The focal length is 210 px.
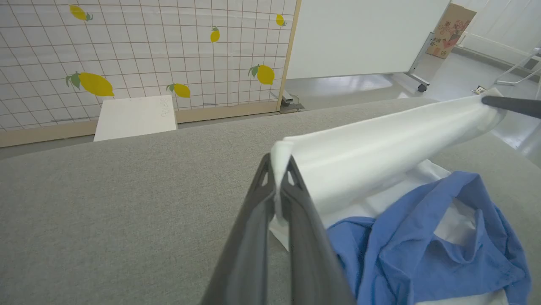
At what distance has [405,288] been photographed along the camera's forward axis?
190 millimetres

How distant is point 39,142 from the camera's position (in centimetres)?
70.3

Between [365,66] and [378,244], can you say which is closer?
[378,244]

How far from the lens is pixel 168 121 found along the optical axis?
26.30 inches

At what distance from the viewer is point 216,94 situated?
84.6cm

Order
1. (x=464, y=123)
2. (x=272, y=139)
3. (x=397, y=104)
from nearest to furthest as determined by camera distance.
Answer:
1. (x=464, y=123)
2. (x=272, y=139)
3. (x=397, y=104)

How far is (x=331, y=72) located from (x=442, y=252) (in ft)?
3.81

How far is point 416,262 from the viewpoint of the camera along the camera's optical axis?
203 mm

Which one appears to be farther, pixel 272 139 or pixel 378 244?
pixel 272 139

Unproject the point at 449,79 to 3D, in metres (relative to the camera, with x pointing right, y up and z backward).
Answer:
(1.652, 0.601, -1.850)

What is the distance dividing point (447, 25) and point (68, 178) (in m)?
3.03

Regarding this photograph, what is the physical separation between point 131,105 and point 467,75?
2.88 m

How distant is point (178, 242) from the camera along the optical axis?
0.690 feet

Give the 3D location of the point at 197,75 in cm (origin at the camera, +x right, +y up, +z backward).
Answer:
(-26.9, 25.9, -76.1)

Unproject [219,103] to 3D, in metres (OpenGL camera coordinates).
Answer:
(-0.219, 0.176, -0.882)

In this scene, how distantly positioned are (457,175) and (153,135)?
438mm

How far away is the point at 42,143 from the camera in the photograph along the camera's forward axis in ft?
2.31

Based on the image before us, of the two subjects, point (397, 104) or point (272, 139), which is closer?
point (272, 139)

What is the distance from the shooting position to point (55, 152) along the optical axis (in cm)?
28.4

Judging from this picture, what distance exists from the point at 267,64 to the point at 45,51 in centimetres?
69.2

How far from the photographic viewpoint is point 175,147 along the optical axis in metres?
0.31

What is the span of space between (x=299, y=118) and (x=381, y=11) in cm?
105.9

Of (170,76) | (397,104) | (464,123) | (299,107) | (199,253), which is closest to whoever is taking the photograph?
(199,253)
